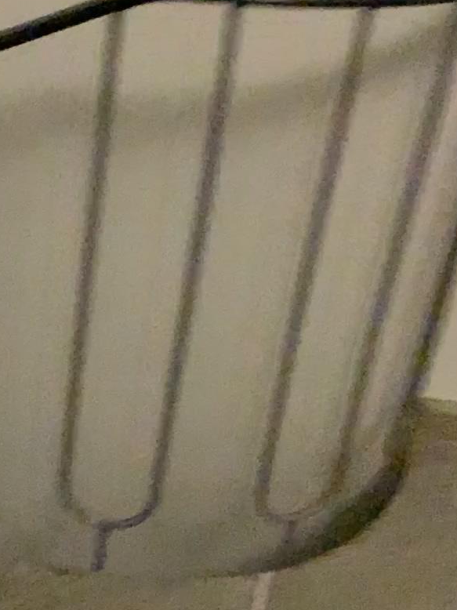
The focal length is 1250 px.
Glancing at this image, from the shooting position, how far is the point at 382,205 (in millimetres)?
2083

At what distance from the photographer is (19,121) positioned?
2.03 m

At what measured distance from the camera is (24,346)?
2239mm

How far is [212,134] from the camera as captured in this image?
5.78ft

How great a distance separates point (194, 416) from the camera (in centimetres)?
227

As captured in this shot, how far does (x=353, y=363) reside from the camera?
89.1 inches

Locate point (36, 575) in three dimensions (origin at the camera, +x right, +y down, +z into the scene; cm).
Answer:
(-28, 40, 183)

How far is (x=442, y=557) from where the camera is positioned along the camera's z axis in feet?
6.82

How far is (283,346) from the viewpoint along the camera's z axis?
2143 millimetres

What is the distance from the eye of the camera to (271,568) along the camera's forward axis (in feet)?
6.49
